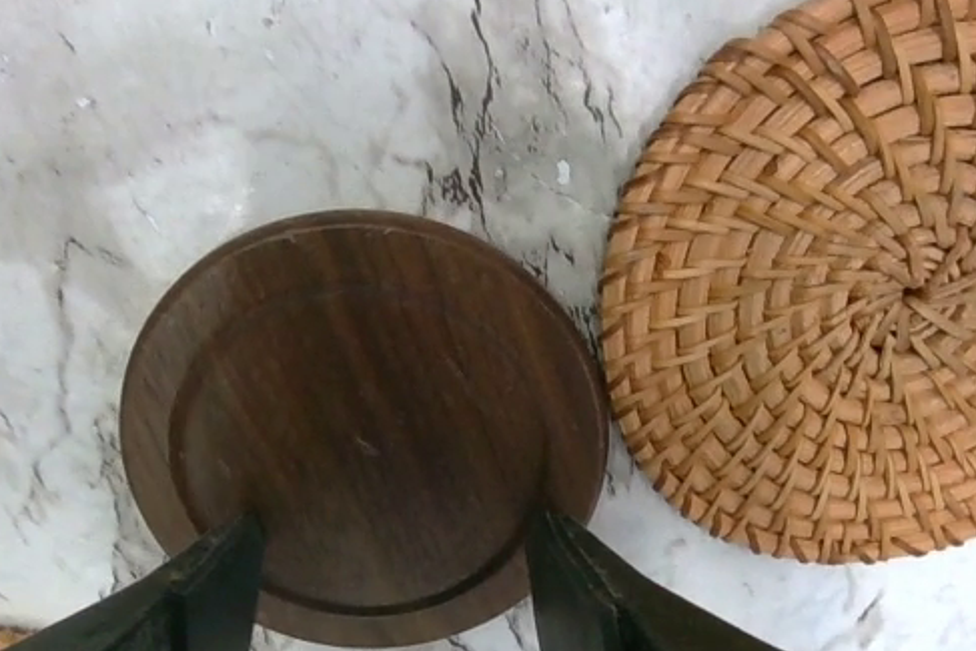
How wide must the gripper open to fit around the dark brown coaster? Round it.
8 centimetres.
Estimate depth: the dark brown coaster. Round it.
13 centimetres.
